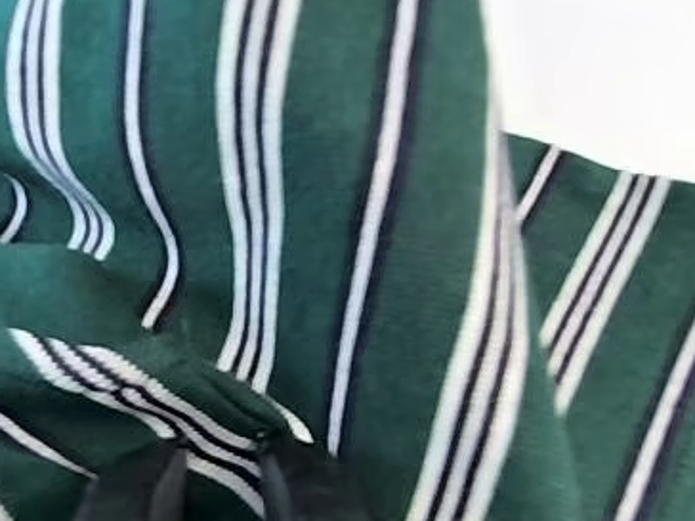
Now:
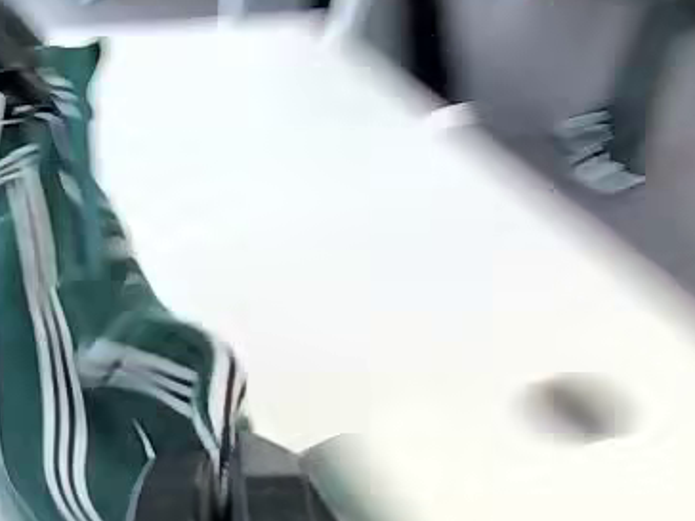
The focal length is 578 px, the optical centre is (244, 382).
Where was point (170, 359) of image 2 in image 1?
moved
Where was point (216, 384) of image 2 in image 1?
moved
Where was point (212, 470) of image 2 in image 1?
on the gripper
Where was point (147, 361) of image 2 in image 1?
moved
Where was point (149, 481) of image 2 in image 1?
on the gripper
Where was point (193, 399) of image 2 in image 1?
moved
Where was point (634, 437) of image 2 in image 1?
out of view
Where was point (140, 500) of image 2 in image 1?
on the gripper
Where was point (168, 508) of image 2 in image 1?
on the gripper
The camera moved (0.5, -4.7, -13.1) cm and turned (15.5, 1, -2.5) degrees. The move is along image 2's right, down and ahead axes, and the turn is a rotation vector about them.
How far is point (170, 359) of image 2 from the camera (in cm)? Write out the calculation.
In image 1: it moved, so can't triangulate
Estimated depth ≈ 11.5 cm
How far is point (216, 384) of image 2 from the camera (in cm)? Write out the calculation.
In image 1: it moved, so can't triangulate
Estimated depth ≈ 10.8 cm
